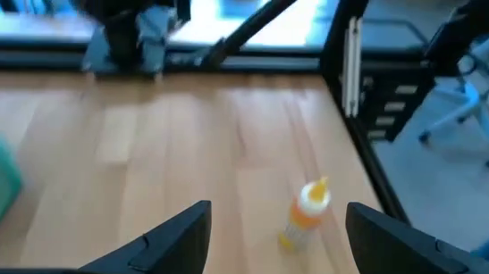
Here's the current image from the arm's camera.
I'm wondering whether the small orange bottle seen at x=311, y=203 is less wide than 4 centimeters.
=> Yes.
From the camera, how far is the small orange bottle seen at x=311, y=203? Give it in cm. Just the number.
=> 26.5
